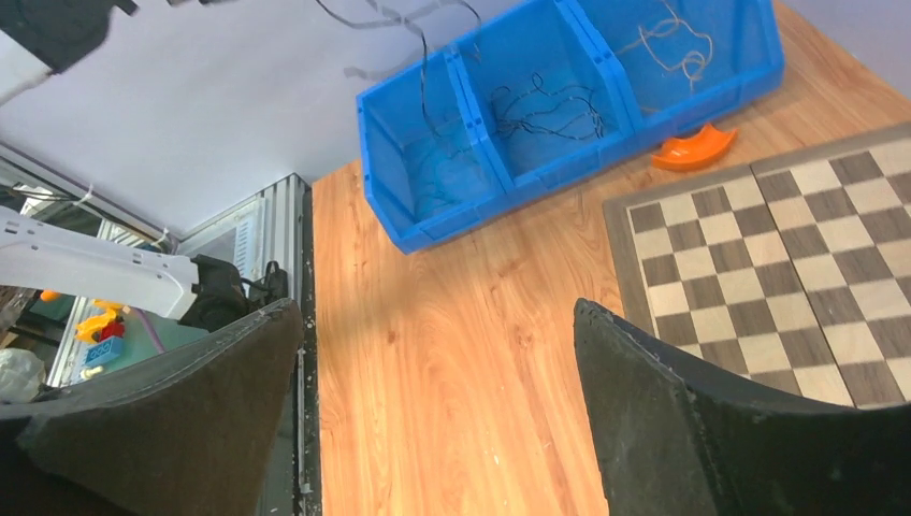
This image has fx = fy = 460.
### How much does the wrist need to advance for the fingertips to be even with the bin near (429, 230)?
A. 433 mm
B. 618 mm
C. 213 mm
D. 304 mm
D

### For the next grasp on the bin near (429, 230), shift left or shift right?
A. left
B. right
A

